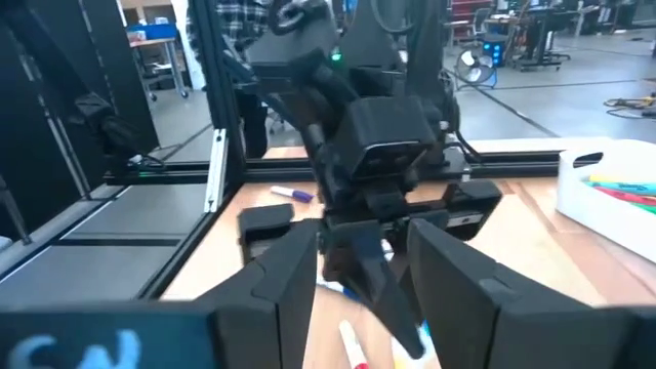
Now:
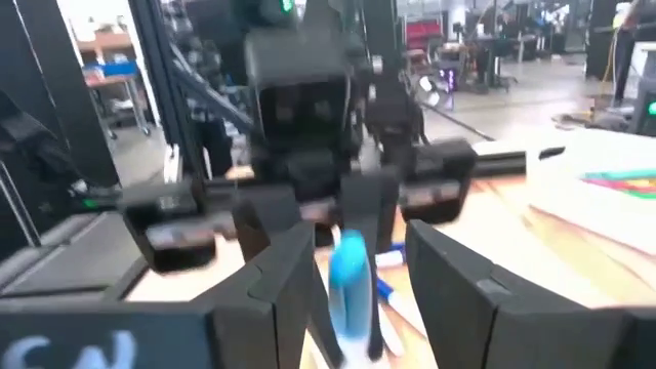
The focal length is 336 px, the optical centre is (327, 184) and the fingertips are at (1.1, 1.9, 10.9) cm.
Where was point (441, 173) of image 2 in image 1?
[471, 205]
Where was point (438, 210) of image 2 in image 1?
[462, 229]
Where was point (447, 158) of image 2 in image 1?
[478, 197]
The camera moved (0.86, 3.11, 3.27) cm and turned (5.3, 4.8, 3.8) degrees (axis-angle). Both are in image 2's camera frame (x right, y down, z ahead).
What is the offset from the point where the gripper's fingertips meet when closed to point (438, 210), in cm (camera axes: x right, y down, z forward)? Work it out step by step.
Same point in image 1: (462, 229)
Lens distortion: small
With the camera's turn undone = (462, 229) rotated by (-5.3, -4.8, -3.8) degrees = (436, 251)
Disparity in y = 251 − 210 = 41 px
Pixels from centre = 251 − 184 = 67 px
Depth = (focal length × move down − pixels from centre × move ahead) / disparity = (336 × 3.11 − 67 × 3.27) / 41 = (1044.96 − 219.09) / 41 = 825.87 / 41 = 20.1 cm
Right of the camera = (x − centre x) × depth / focal length = (438 − 327) × 20.1 / 336 = 6.6 cm
Down from the camera = (y − centre y) × depth / focal length = (210 − 184) × 20.1 / 336 = 1.6 cm
Offset = (right, down, depth) − fingertips = (6.6, 1.6, 20.1) − (1.1, 1.9, 10.9) = (5.5, -0.3, 9.2) cm
Would the fingertips close on that exact spot? no
